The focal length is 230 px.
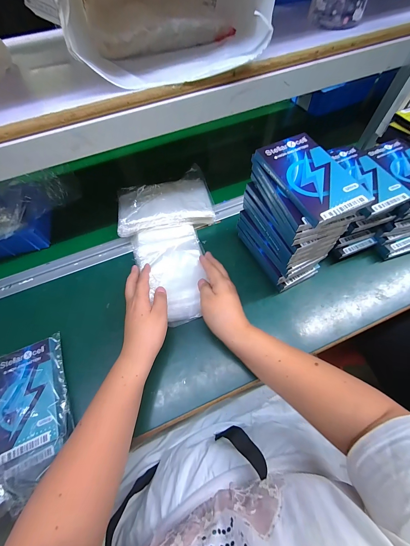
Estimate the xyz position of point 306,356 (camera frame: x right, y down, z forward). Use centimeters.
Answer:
(13.0, 10.7, 29.1)

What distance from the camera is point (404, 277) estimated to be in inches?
15.61

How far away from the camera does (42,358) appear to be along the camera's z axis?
332mm

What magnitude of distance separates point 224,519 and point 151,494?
17.0 cm

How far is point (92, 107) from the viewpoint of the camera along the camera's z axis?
27.3 cm

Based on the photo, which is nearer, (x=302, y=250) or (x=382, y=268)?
(x=302, y=250)

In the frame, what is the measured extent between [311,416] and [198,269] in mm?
260

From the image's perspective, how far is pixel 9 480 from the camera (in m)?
0.278

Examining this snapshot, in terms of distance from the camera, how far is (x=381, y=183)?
1.135ft

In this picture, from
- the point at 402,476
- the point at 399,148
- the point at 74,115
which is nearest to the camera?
the point at 402,476

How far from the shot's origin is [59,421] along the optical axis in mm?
298

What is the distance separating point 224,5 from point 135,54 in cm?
18.7

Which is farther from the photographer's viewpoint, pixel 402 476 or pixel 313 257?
pixel 313 257

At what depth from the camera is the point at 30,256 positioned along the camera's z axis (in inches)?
18.04

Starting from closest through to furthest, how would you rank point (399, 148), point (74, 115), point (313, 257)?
point (74, 115) < point (313, 257) < point (399, 148)

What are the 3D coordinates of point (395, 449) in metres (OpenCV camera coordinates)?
(0.164, 0.152, 0.195)

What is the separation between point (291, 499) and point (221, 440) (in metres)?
0.163

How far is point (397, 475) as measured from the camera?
174mm

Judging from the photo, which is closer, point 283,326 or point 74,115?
point 74,115

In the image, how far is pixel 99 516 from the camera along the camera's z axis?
0.234 m

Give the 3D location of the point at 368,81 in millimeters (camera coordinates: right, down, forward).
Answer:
(427, -502, 593)

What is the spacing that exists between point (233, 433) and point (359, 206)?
33.7 centimetres

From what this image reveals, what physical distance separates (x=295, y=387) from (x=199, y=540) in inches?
6.48
